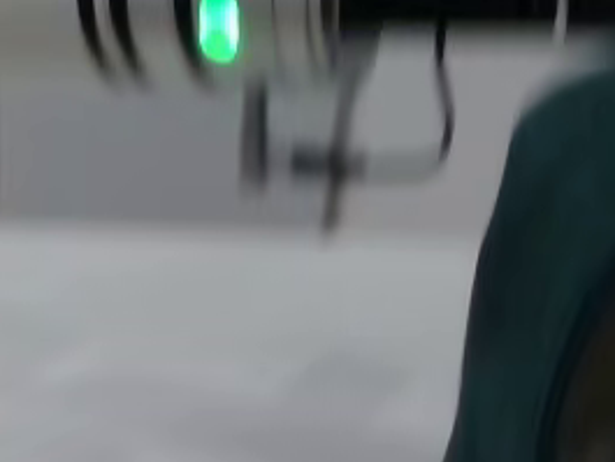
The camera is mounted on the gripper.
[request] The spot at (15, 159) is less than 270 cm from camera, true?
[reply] Yes.
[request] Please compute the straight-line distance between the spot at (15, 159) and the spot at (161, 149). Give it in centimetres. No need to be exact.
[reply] roughly 14 cm
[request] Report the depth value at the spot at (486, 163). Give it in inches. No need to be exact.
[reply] 42 in or so.
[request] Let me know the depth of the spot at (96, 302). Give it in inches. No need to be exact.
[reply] Close to 27 in.
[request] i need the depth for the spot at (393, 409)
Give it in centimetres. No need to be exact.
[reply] 62 cm or so.
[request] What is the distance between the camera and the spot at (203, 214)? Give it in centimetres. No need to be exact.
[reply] Around 138 cm.
